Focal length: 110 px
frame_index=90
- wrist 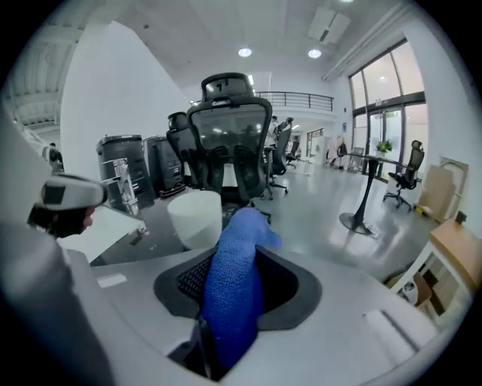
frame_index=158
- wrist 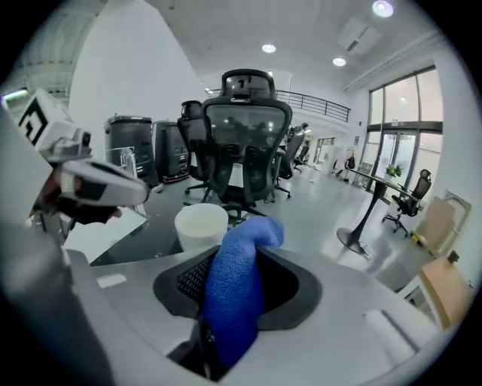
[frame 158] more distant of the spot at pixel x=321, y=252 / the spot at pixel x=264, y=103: the spot at pixel x=321, y=252
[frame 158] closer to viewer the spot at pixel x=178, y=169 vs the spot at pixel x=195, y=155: the spot at pixel x=195, y=155
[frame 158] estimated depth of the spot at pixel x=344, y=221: 1.24 metres
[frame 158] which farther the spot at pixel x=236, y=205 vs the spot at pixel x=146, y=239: the spot at pixel x=236, y=205
